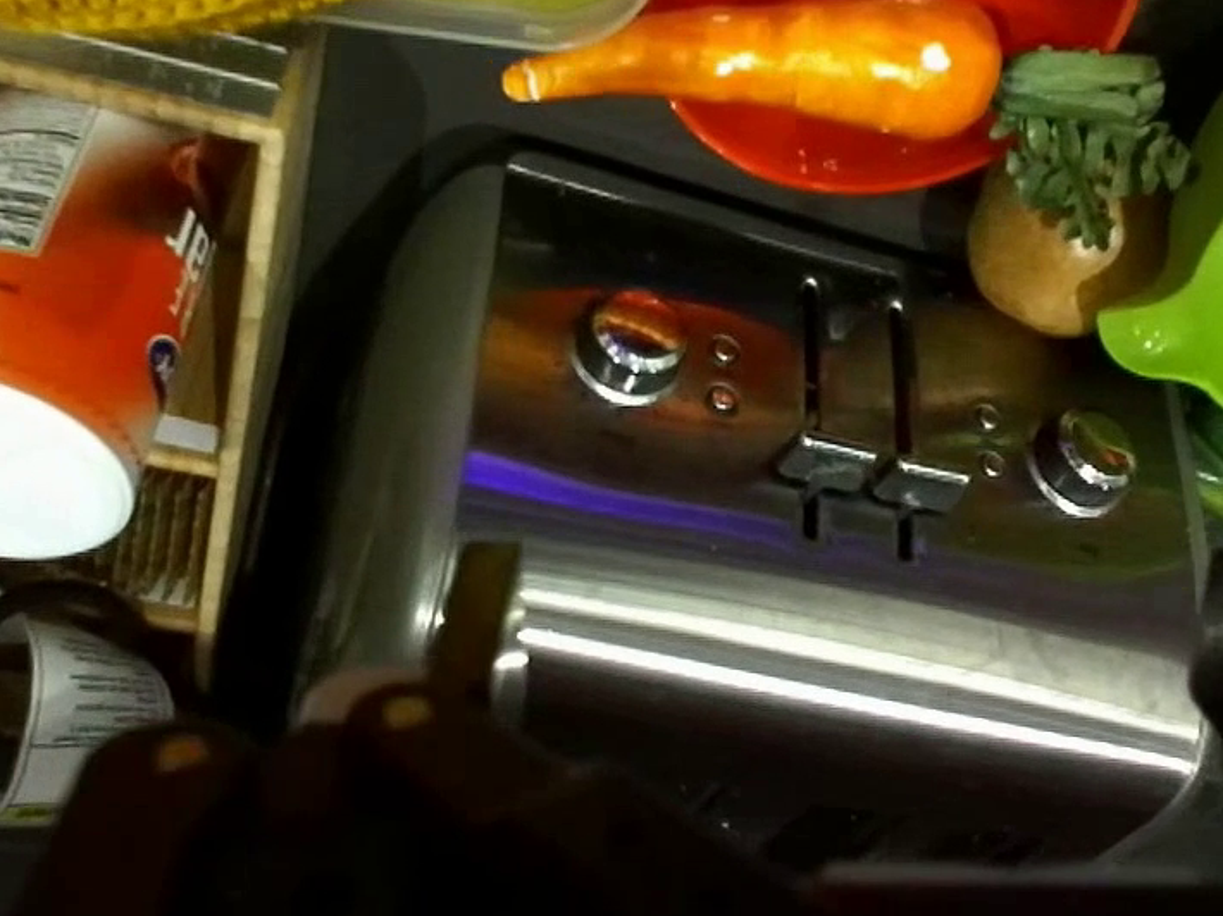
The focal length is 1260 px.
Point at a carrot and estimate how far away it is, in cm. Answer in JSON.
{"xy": [848, 59], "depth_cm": 35.2}
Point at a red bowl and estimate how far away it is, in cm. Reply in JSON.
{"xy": [805, 162], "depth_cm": 39.9}
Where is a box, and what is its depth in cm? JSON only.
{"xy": [254, 326], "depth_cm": 41.2}
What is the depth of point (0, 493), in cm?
33.4
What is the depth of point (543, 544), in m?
0.374
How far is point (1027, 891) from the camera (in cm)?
9.5
